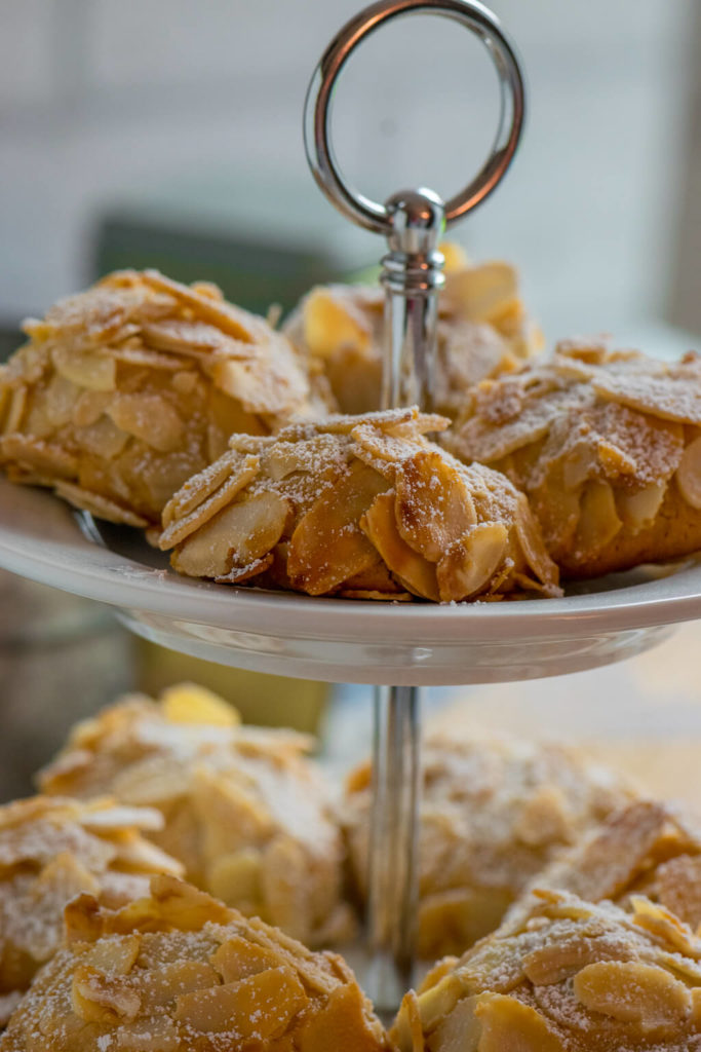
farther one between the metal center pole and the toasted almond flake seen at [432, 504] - The metal center pole.
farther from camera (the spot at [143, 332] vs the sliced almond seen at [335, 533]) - The spot at [143, 332].
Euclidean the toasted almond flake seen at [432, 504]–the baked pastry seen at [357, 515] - 14 mm.
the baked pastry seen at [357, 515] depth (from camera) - 349 mm.
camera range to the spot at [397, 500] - 344 mm.
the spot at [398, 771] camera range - 434 mm.
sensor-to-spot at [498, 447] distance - 380 mm.
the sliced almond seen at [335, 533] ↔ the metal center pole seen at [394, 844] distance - 122 mm.
